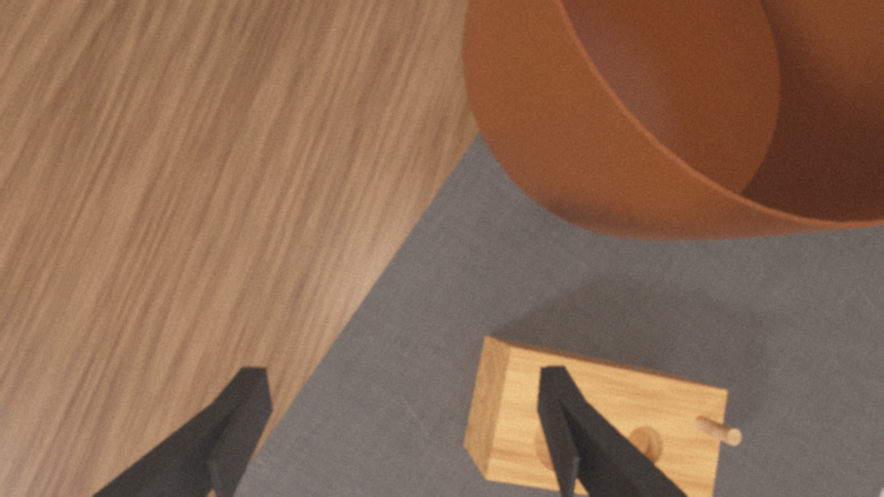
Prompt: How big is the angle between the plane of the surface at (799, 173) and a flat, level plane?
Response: 85°

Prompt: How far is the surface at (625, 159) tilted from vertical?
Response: 0°

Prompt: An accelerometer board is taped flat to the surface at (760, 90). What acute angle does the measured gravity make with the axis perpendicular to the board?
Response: 0°

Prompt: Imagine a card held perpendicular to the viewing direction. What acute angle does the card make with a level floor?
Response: 11°

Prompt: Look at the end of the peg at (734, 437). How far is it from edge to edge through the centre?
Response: 7 mm

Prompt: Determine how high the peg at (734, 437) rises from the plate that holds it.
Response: 20 mm

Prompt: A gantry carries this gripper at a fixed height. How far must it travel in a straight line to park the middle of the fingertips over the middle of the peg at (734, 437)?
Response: 150 mm

